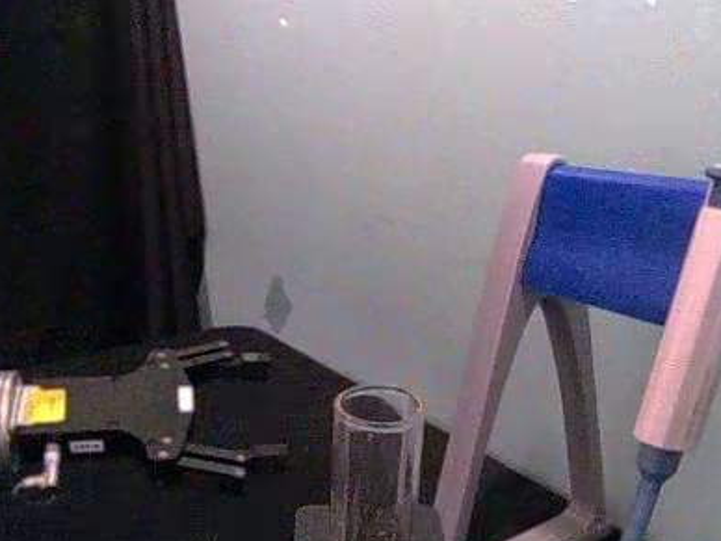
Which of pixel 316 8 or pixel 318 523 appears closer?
pixel 318 523

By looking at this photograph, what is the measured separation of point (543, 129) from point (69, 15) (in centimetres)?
68.3

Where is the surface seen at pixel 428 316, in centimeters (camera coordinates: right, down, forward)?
(6.3, 4.4, 68.4)

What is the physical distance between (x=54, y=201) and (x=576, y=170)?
77.4cm

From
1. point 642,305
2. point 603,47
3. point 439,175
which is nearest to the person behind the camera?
point 642,305

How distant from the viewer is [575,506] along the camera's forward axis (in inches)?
20.47

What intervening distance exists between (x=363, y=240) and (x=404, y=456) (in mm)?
616

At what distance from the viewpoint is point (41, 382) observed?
0.42 meters

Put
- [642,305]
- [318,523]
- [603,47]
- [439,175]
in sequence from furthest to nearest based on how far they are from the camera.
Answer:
[439,175]
[603,47]
[642,305]
[318,523]

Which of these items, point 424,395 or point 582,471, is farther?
point 424,395

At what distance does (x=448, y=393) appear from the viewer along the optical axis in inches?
26.57

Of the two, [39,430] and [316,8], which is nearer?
[39,430]

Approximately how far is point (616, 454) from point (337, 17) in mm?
470

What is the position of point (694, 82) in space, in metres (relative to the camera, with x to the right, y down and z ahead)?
(0.199, -0.112, 0.445)

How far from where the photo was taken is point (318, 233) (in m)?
0.81

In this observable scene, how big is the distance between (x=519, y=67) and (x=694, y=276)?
29.3cm

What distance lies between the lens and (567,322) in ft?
1.47

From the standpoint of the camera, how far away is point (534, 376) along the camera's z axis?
58.8 centimetres

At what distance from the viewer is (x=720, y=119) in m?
0.44

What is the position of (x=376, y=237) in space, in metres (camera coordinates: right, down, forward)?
(0.015, -0.033, 0.727)

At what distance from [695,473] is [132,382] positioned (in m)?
0.36

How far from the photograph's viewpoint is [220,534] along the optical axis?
51.4 centimetres

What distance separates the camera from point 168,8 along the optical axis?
982mm
